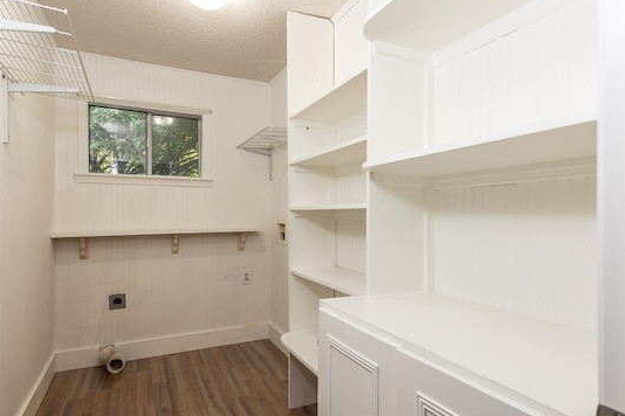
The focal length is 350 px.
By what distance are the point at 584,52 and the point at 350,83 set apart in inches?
34.8

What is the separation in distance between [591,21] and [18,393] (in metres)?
2.80

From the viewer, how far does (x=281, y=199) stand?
10.1 ft

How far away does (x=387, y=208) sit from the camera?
1361 millimetres

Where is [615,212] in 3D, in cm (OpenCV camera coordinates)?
(37, 1, 45)

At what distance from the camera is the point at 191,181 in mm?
3027

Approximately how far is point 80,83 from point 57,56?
0.21 meters

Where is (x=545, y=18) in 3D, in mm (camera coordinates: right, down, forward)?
(677, -552, 1053)

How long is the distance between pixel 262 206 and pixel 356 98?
172cm

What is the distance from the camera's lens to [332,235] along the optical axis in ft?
7.61

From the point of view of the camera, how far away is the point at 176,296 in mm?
2945

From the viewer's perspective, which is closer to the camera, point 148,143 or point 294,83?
point 294,83

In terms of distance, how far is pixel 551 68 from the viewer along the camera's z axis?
1.04 meters

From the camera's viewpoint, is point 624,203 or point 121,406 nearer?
point 624,203

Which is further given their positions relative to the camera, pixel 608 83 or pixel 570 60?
pixel 570 60

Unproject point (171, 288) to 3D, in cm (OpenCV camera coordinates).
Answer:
(-121, 69, 293)

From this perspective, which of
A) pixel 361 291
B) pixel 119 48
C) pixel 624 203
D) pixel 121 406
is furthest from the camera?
pixel 119 48

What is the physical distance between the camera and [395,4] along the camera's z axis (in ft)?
3.70

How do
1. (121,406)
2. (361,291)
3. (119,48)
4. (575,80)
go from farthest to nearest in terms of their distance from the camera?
(119,48) > (121,406) > (361,291) > (575,80)

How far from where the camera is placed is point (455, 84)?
134 centimetres

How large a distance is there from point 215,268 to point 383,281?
2.11 meters

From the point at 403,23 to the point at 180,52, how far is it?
2.04 metres

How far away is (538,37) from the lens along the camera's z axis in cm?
107
